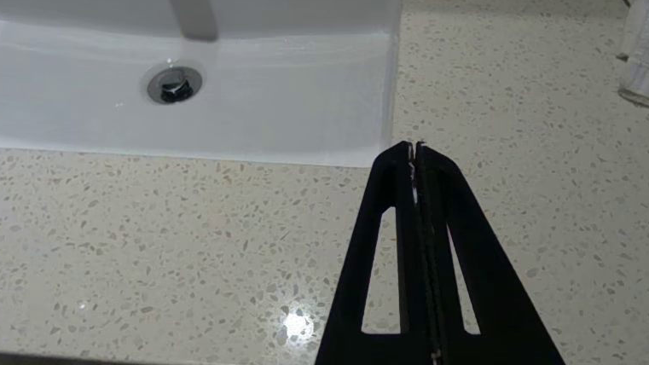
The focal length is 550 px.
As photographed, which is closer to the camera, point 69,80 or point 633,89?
point 633,89

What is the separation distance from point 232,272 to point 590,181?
18.2cm

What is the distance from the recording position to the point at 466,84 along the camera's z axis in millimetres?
329

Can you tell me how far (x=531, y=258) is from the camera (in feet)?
0.80

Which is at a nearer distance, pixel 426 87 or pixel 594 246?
pixel 594 246

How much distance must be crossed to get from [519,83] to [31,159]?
0.28 metres

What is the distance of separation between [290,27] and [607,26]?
32.5 cm

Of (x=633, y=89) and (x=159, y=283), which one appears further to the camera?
(x=633, y=89)

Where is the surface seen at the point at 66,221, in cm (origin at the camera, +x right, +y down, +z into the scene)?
(-12.5, 1.9, 27.9)

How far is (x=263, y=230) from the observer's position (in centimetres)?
26.2

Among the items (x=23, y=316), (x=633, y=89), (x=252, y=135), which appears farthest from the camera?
(x=252, y=135)

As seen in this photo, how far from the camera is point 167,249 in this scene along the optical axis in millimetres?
259

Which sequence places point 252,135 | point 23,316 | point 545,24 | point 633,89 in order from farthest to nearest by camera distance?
point 252,135 → point 545,24 → point 633,89 → point 23,316

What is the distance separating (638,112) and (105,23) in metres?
0.55

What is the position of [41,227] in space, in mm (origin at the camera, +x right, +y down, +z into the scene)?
(-136, 22, 277)

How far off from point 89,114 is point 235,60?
0.15 metres

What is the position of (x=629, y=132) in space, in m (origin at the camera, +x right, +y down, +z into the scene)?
(0.169, -0.028, 0.289)

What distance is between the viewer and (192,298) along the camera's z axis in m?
0.24

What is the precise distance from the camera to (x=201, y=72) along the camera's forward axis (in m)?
0.59

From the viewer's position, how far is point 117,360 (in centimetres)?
22.7

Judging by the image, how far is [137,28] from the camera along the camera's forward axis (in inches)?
24.40

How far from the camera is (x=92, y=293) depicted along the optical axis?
0.25m

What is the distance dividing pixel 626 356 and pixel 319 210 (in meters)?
0.15
